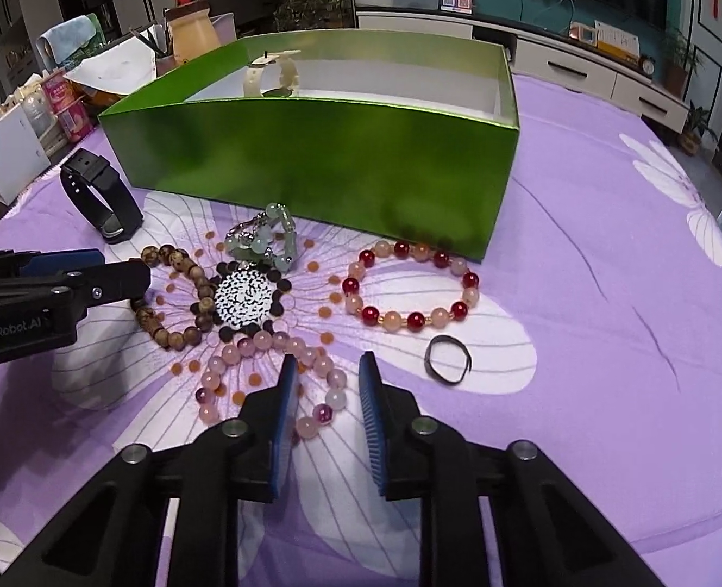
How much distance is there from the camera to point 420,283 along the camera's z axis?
0.516ft

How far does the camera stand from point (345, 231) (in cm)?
17.9

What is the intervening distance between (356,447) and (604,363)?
12.2 centimetres

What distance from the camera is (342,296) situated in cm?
15.5

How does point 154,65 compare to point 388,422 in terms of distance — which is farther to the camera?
point 154,65

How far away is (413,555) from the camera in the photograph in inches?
3.49

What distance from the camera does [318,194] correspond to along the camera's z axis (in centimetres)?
16.6

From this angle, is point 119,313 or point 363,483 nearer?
point 363,483

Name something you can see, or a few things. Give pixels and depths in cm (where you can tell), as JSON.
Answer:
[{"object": "brown bracelet", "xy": [177, 301]}, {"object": "green box", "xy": [324, 165], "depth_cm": 14.9}, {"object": "pale pink bead bracelet", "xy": [275, 361]}, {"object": "small black ring", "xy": [450, 359]}]

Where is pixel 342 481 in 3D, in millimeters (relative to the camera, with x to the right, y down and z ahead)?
(-5, 67, 106)

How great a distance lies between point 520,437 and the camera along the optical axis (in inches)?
4.42

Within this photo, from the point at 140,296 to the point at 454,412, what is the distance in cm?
15.5

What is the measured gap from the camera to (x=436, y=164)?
0.424 feet

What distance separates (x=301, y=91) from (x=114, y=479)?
1.220ft

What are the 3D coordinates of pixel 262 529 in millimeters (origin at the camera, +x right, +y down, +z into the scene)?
(-33, 85, 94)

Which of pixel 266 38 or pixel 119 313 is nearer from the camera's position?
pixel 119 313

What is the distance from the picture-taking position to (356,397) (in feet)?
0.413

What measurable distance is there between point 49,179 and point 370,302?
1.434 ft
